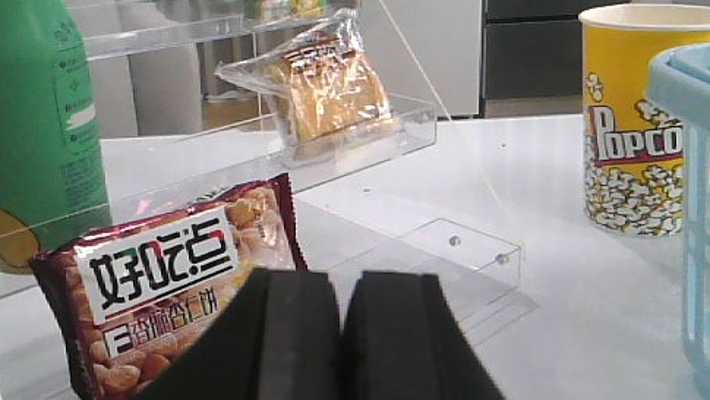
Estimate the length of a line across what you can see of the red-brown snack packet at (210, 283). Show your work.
Real size ≈ 13.0 cm
Endpoints: (64, 334), (299, 253)
Size in pixels = √((299 − 64)² + (334 − 253)²) = 249 px
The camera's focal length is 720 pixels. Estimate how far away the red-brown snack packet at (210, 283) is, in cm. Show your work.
Distance from the camera = focal length × real size ÷ size in pixels = 720 × 13.0 ÷ 249 = 37.6 cm
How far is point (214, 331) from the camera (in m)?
0.094
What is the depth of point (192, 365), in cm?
8.5
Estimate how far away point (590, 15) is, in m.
0.591
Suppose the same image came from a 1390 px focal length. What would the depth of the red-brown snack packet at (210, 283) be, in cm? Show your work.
Distance from the camera = focal length × real size ÷ size in pixels = 1390 × 13.0 ÷ 249 = 72.6 cm
